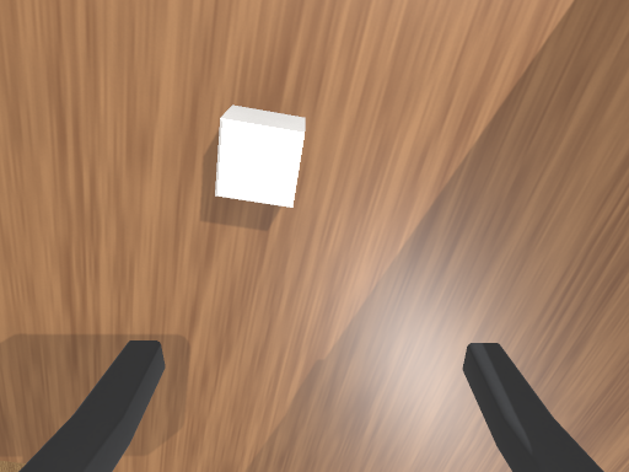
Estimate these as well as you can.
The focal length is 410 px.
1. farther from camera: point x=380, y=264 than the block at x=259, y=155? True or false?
True
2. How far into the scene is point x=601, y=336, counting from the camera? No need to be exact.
Depth: 0.20 m.
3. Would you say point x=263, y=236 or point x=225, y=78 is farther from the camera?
I think point x=263, y=236.
